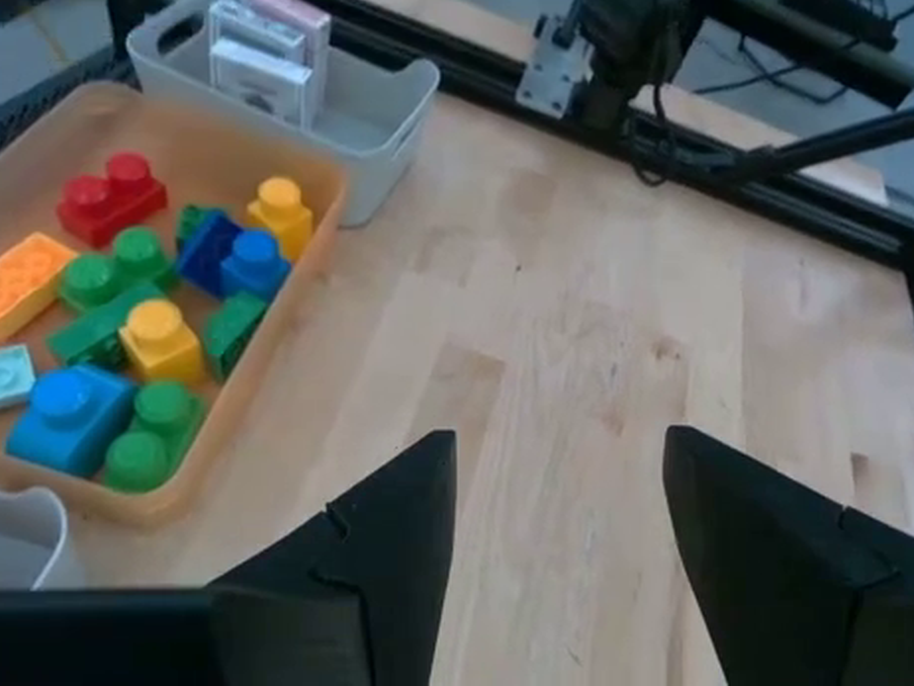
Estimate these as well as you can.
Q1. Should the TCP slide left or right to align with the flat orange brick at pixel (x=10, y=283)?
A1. left

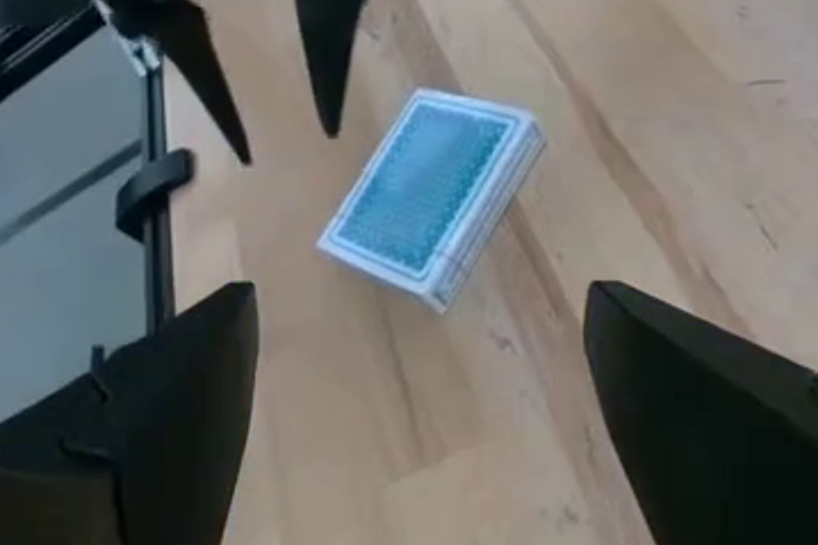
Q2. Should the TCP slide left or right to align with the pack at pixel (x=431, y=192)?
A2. right

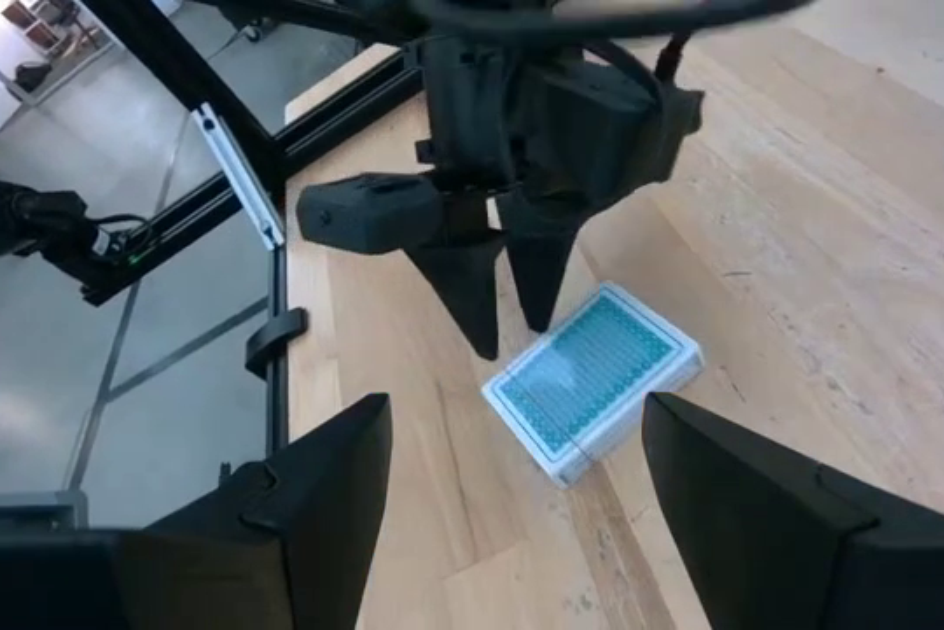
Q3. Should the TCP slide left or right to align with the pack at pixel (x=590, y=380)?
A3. right

